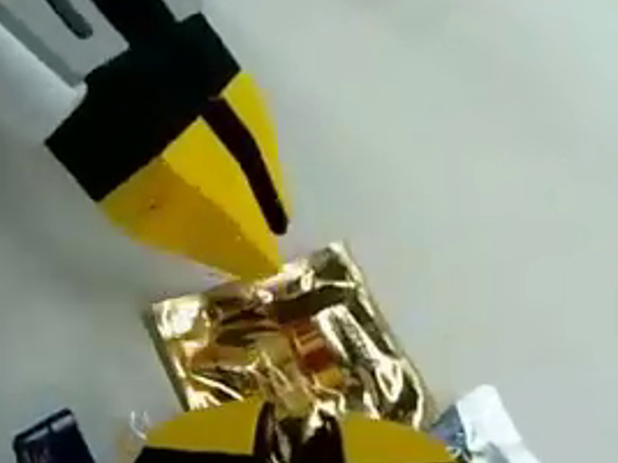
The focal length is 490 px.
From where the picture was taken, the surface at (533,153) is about 21.2 cm away.
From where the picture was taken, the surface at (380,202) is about 18.0 cm away.
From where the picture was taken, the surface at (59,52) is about 8.1 cm away.
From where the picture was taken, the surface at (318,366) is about 13.7 cm away.
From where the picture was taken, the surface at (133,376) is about 12.7 cm away.
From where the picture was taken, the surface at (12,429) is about 10.9 cm away.
